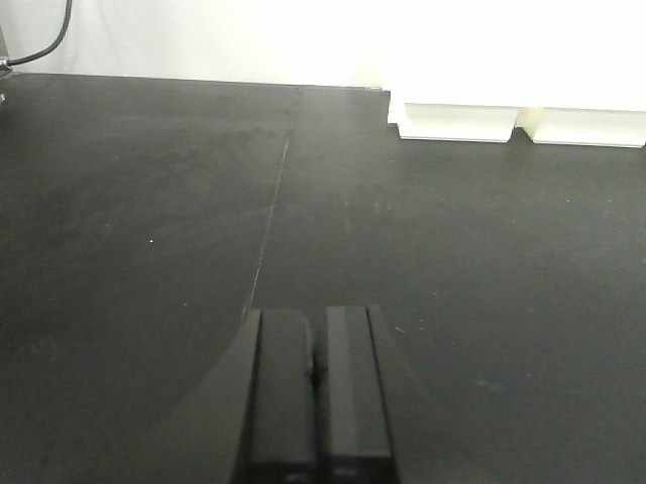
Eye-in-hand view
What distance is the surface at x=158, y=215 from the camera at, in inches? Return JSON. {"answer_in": 17.6}
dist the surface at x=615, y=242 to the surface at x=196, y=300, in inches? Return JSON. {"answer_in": 13.7}
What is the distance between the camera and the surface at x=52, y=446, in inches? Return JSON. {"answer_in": 10.2}
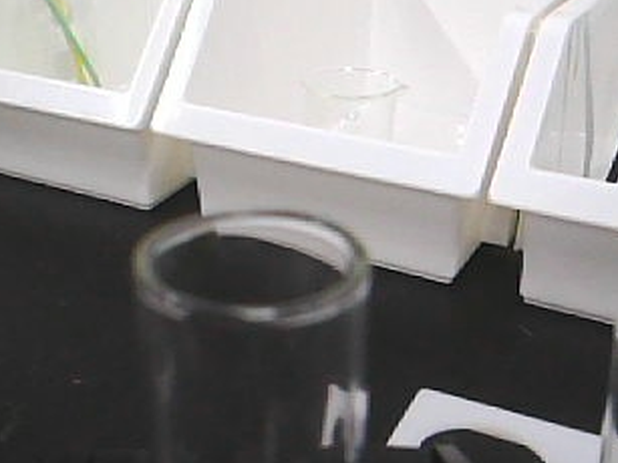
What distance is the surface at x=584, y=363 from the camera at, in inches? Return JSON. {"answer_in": 15.4}
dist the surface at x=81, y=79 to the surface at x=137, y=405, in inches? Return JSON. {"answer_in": 10.7}
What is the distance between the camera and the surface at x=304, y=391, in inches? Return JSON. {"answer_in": 3.5}
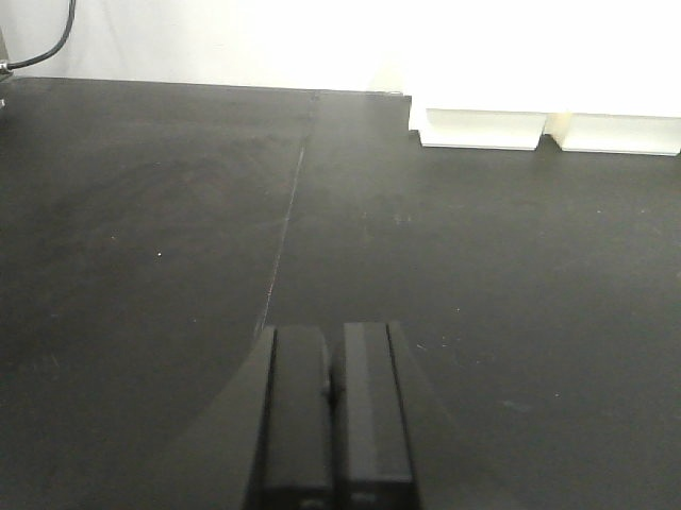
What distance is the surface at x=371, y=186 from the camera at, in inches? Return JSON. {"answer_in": 20.5}
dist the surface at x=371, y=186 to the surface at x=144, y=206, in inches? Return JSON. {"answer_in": 8.5}
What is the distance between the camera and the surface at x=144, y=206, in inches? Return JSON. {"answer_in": 18.7}
